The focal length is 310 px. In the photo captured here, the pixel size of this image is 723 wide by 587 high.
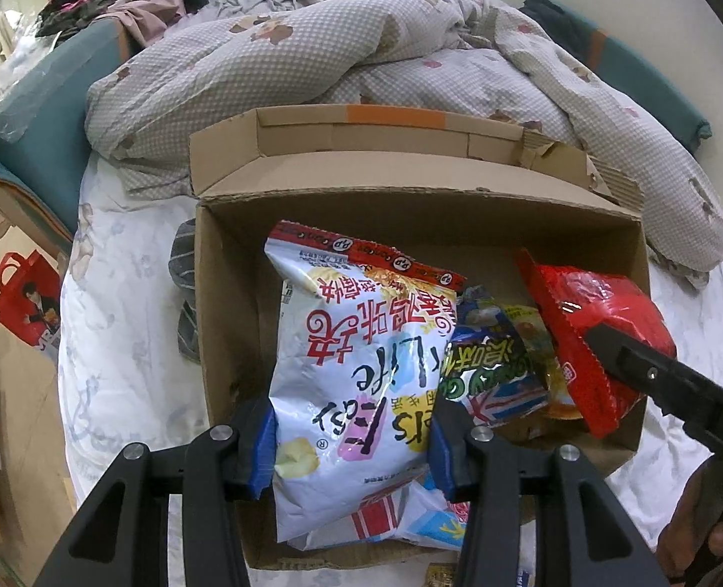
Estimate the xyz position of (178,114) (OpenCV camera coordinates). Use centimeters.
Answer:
(-19.1, -19.1, 24.2)

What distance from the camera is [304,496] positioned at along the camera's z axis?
0.08 meters

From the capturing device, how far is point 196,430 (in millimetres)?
205

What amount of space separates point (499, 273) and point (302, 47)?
0.935ft

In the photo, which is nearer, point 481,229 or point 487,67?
point 481,229

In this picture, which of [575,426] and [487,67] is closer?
[575,426]

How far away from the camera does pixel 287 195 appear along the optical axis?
115mm

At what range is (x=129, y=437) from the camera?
0.19 m

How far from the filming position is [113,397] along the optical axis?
0.20 metres

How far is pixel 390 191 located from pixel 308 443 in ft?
0.32

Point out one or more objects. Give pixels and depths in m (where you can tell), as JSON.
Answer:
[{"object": "teal cushion", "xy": [47, 126]}, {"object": "red bag", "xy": [29, 300]}, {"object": "white snack bag", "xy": [349, 366], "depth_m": 0.088}, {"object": "open cardboard box", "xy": [228, 296], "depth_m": 0.139}, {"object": "rumpled checked quilt", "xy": [349, 57], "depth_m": 0.264}, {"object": "green-blue bag", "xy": [492, 375], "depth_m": 0.161}]

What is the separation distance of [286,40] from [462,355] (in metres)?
0.32

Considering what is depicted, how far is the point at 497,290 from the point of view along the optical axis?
0.23 meters

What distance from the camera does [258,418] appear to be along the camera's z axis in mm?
80

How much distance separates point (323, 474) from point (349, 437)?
0.55 inches

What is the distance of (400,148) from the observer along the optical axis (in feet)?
0.90

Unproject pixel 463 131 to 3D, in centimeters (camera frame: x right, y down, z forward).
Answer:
(10.6, -16.6, 27.2)

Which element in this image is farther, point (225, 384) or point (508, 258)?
point (508, 258)
